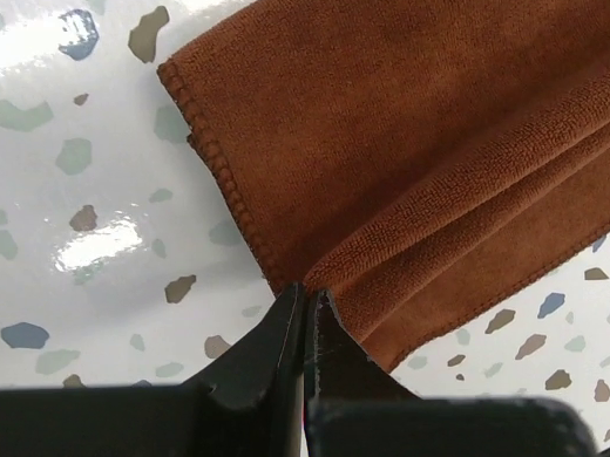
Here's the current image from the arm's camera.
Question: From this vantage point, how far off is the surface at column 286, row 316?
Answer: around 4.4 in

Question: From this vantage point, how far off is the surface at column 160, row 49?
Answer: around 6.3 in

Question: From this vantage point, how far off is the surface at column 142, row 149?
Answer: around 6.6 in

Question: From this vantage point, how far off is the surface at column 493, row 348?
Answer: around 9.6 in

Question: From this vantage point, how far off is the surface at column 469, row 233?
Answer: around 6.8 in

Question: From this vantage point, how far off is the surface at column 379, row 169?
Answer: around 6.9 in

